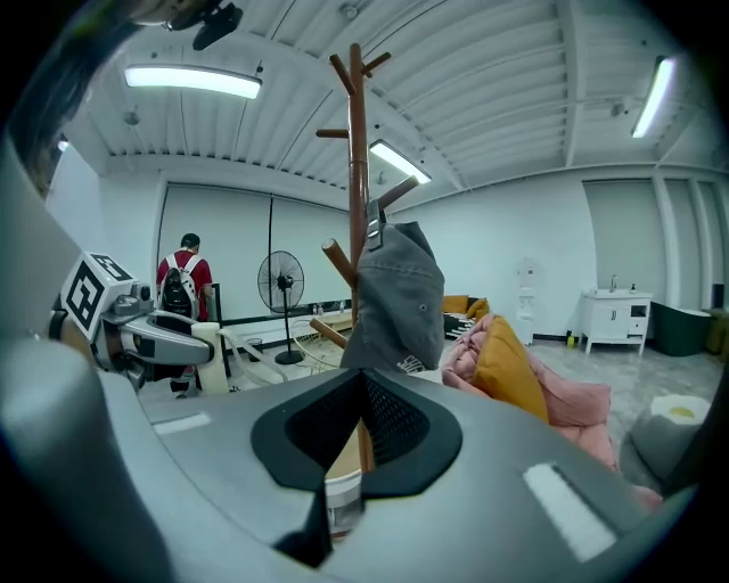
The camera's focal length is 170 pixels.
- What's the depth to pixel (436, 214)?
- 324.9 cm.
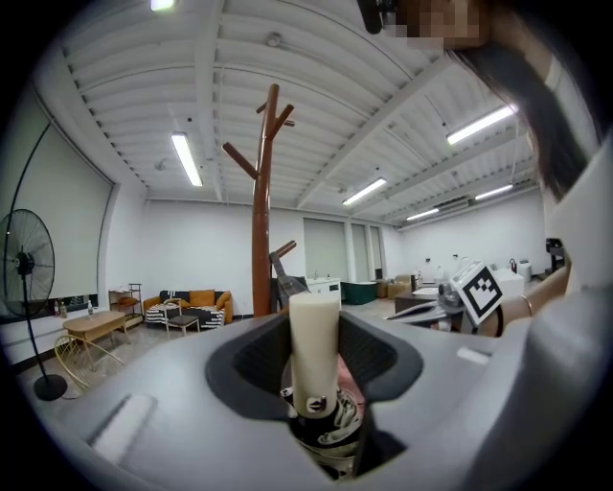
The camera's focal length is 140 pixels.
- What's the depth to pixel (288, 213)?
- 367.3 cm.
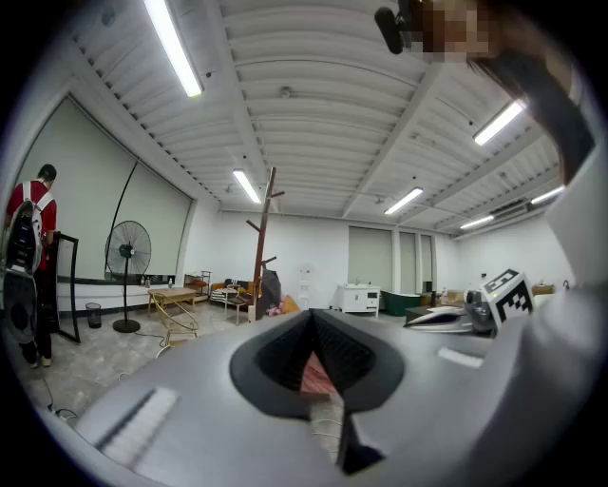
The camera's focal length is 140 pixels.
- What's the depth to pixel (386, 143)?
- 155.9 cm.
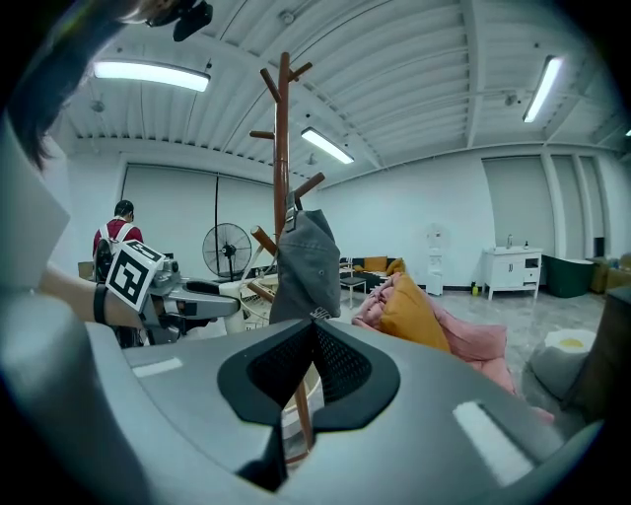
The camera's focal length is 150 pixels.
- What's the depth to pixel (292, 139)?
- 221.9 cm.
